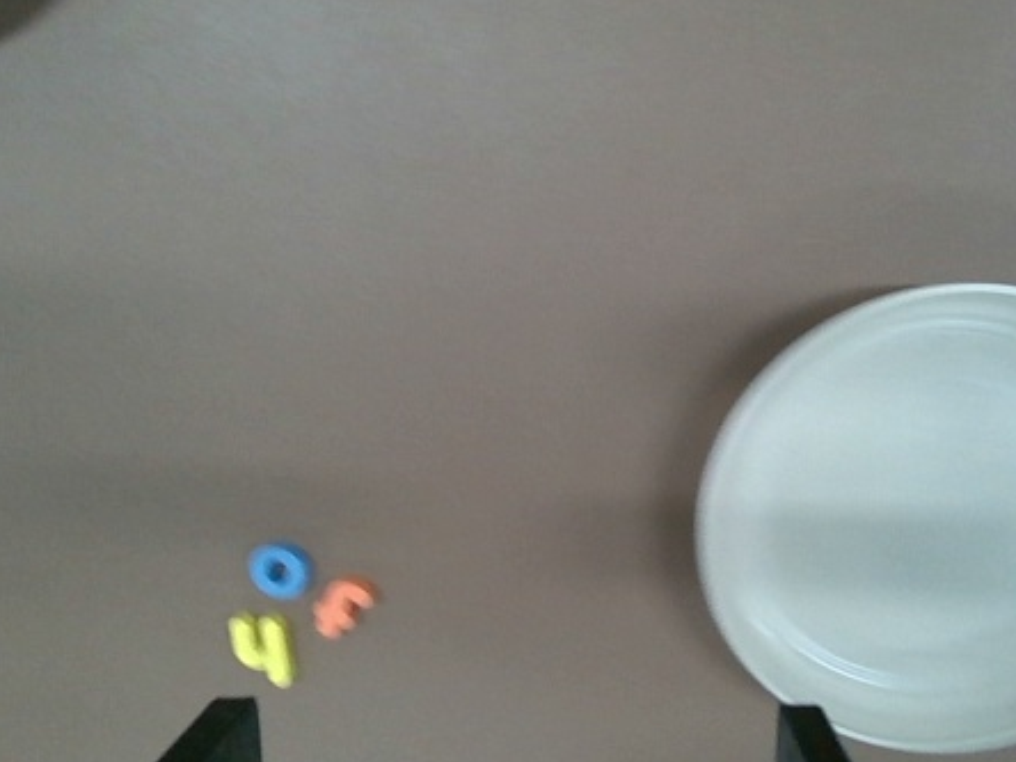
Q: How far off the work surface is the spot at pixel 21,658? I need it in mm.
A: 0 mm
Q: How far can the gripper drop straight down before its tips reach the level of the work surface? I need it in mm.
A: 221 mm
